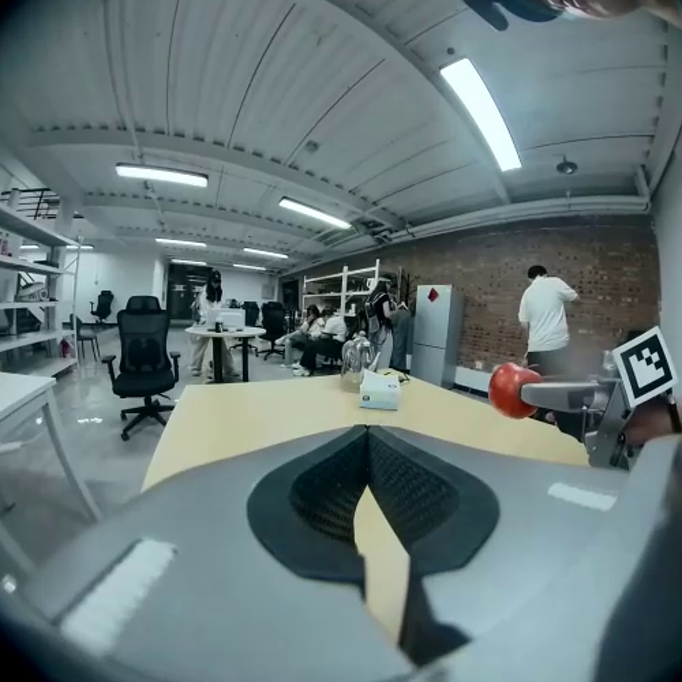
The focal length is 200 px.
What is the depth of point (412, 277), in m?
3.53
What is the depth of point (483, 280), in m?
2.63
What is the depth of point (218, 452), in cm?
33.9
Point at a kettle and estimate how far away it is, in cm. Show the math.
Location: (358, 356)
Edge pixels: (343, 361), (377, 363)
Span in pixels = √((377 - 343)² + (363 - 361)²) = 34 px
Physical span ≈ 13.6 cm
Depth = focal length × physical span / span in pixels = 200 × 13.6 / 34 = 80.0 cm
